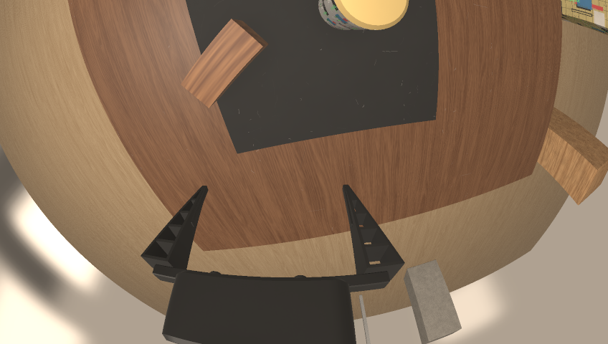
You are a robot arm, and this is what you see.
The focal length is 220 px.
the block @ column 223, row 61 L/R of the jaws: left
the can @ column 362, row 13 sideways correction: right: 0.07 meters
point column 295, row 49 L/R of the jaws: right
hand lateral shift for point column 152, row 40: left: 0.20 meters
